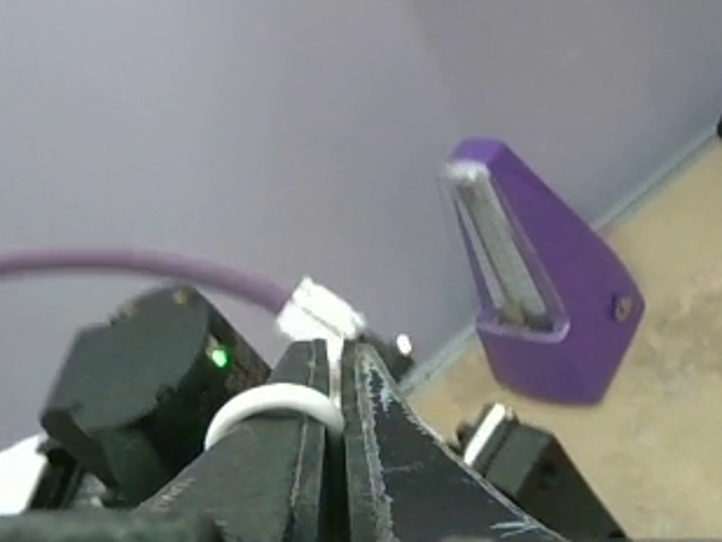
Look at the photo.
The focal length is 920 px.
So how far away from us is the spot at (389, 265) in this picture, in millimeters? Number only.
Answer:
782
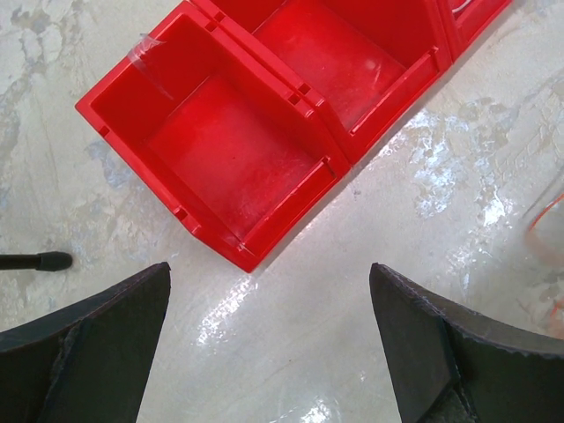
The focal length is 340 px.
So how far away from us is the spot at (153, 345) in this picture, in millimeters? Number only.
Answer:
128
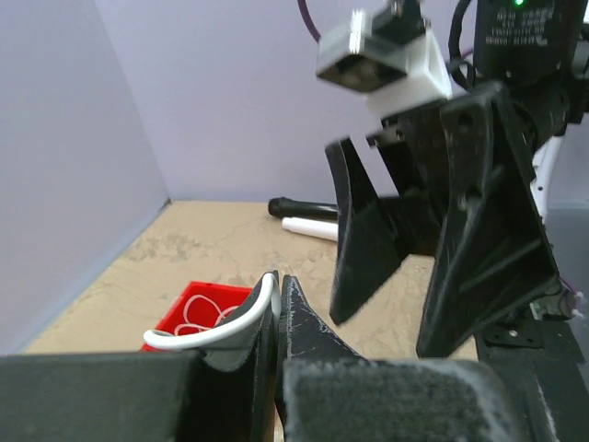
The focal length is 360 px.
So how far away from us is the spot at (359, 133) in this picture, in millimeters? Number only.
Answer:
771
